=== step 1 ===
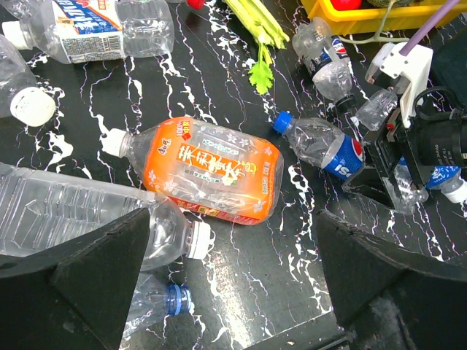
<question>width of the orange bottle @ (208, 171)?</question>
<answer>about 0.099 metres</answer>
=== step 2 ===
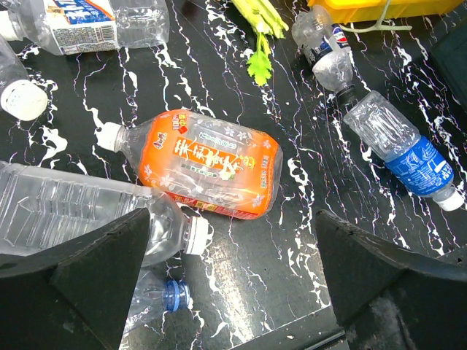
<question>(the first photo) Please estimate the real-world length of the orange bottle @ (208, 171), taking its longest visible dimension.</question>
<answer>about 0.201 metres</answer>
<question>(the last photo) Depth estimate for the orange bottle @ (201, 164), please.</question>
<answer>about 0.296 metres</answer>
